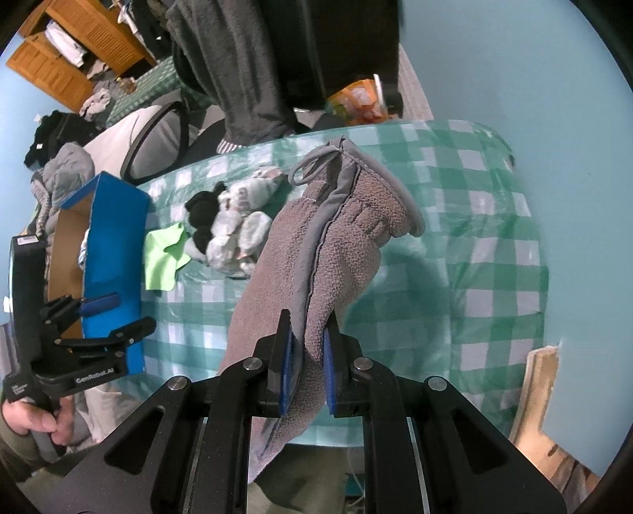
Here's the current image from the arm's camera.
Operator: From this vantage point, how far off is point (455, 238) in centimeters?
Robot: 23.0 centimetres
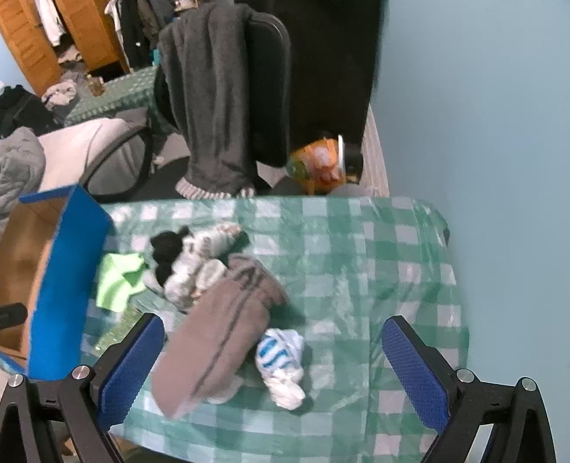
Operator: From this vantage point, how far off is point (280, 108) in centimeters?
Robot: 47.6 centimetres
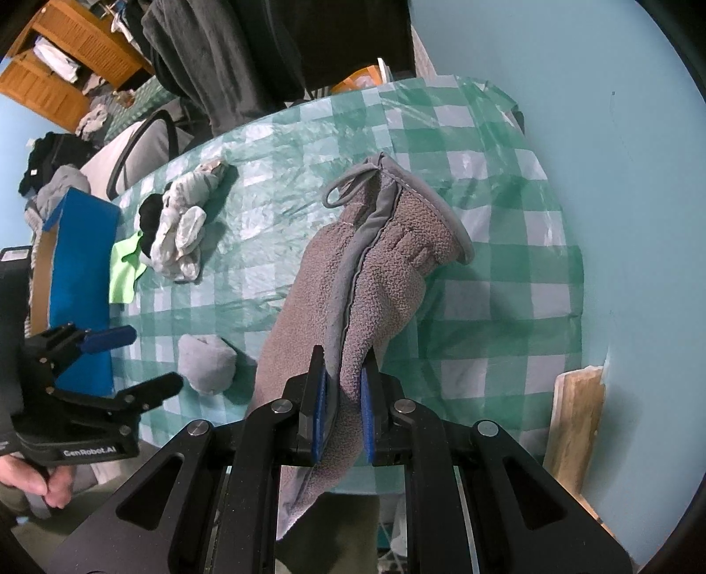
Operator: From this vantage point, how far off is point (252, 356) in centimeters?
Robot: 22.9 centimetres
